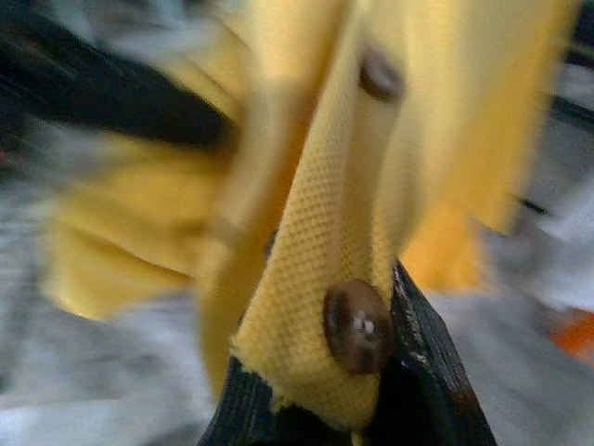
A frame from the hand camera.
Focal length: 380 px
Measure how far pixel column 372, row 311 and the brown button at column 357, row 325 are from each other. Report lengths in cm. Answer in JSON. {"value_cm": 0.3}
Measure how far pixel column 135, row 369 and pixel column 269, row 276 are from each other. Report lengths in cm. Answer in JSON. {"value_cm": 84.0}
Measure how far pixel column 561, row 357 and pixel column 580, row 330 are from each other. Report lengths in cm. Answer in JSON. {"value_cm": 10.1}
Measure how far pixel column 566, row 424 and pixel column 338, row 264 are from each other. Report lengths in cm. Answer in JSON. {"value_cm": 104.1}
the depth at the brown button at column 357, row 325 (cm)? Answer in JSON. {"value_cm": 6.1}
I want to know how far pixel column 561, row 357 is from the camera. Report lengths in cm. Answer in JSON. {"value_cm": 88.7}
